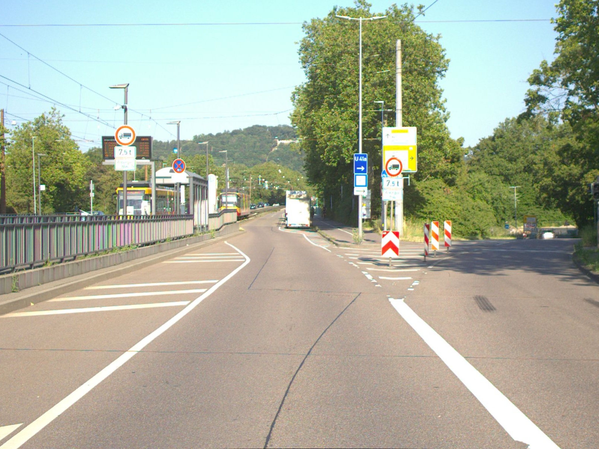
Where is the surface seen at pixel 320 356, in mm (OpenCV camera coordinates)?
(228, 1424, 13976)

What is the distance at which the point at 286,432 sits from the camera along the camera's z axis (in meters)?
9.06

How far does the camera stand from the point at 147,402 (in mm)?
10450

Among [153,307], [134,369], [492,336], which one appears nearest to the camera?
[134,369]

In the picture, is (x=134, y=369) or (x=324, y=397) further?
(x=134, y=369)

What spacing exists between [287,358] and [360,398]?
9.77 feet

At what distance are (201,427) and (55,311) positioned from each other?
10988mm

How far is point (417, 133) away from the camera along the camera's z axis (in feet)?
251

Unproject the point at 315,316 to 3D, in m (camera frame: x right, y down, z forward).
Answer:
(0.24, 1.40, 19.62)

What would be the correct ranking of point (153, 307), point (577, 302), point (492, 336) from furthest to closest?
point (577, 302) > point (153, 307) > point (492, 336)

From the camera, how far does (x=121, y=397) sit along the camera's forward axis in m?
10.7

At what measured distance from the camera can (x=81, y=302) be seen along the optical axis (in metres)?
21.4

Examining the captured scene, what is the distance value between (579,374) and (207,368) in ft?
12.1

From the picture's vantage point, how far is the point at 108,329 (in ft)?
55.2

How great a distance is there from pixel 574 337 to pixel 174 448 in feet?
31.6

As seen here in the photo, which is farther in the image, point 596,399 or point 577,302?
point 577,302

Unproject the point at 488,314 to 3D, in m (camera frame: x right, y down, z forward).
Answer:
(3.03, 1.44, 20.56)

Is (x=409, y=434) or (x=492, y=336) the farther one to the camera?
(x=492, y=336)

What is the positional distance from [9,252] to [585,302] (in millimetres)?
10489

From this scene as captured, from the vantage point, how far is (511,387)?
11.7 m

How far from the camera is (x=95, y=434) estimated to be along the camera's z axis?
29.2ft

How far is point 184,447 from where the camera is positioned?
27.4 ft

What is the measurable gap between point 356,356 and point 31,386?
13.5ft
